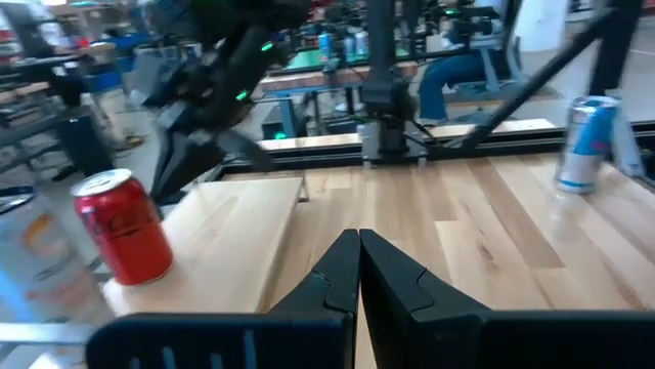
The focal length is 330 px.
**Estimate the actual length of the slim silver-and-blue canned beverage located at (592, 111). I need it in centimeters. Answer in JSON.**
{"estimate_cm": 14.0}

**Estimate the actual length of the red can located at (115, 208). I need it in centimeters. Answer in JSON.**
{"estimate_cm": 13.0}

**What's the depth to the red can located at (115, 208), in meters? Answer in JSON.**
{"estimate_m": 0.325}

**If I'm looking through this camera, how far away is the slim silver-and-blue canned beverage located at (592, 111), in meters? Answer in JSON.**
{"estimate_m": 0.440}

